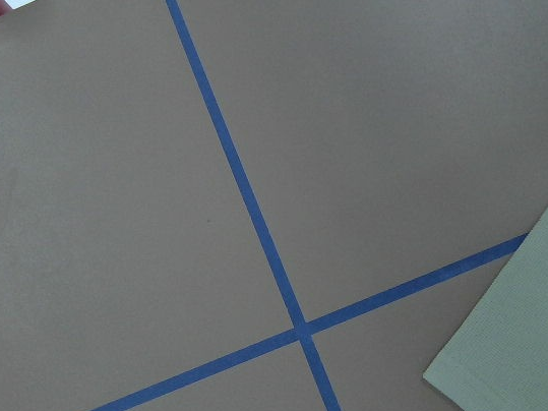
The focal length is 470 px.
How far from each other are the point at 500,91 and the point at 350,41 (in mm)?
135

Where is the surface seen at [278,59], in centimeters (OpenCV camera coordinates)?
(0.4, -13.2, 43.1)

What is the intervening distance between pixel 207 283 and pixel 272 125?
0.147 m

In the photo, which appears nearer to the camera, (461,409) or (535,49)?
(461,409)

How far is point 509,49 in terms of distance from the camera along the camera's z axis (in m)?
0.413

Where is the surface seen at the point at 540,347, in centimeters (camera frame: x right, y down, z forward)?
(19.7, 10.5, 35.1)

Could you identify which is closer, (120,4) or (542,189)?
(542,189)

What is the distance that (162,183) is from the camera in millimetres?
412

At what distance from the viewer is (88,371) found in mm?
376

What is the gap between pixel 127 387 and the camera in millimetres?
370

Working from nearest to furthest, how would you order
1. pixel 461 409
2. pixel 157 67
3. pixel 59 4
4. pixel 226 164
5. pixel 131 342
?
pixel 461 409 < pixel 131 342 < pixel 226 164 < pixel 157 67 < pixel 59 4

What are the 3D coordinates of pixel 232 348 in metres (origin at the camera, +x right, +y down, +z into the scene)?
(-0.033, 0.113, 0.371)

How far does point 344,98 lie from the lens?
16.37 inches

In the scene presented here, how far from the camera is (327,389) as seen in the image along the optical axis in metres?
0.357

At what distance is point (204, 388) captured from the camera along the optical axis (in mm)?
365

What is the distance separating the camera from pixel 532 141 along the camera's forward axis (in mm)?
391

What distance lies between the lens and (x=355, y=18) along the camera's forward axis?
0.434 m

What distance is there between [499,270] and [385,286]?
0.288 feet

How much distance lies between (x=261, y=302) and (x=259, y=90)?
187 millimetres

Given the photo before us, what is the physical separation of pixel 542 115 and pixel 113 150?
368 mm

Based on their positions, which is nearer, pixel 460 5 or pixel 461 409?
pixel 461 409

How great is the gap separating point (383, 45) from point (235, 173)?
6.89 inches

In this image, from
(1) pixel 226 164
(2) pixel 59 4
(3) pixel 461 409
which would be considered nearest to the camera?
(3) pixel 461 409
